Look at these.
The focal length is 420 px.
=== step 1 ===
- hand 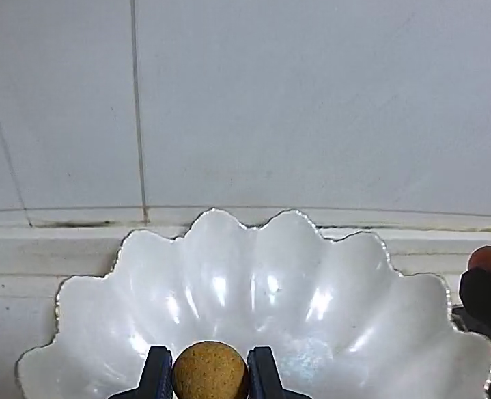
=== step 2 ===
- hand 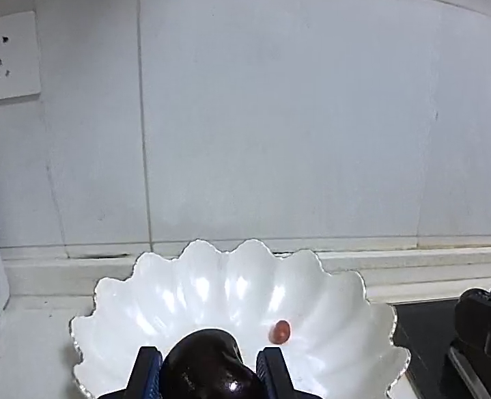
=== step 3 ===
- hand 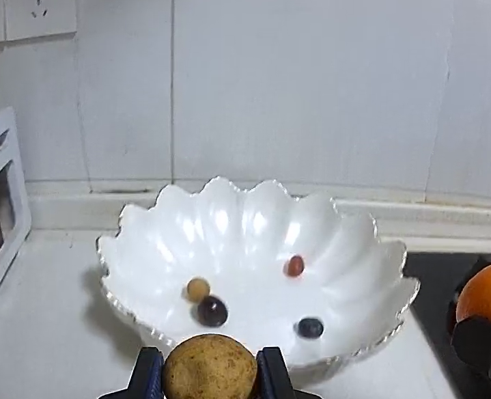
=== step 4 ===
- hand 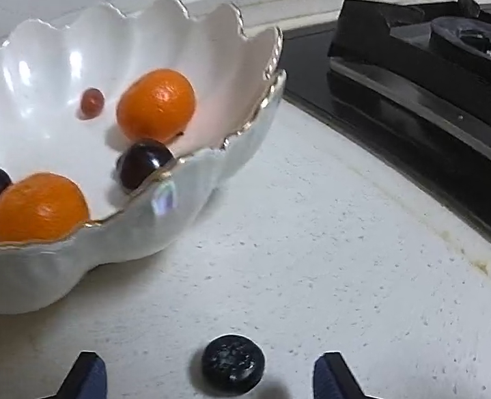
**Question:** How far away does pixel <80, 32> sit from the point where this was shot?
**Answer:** 30.2 centimetres

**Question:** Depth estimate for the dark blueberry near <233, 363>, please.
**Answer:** 13.3 centimetres

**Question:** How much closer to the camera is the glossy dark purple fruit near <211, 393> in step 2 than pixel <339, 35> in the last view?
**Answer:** 20.3 centimetres

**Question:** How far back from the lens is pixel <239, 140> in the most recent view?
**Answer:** 15.1 centimetres

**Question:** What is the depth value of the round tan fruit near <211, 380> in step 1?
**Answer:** 10.3 centimetres

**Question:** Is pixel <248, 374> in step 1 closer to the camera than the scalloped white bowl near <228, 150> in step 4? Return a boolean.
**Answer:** True

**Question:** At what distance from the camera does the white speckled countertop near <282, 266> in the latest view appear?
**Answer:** 18.2 centimetres

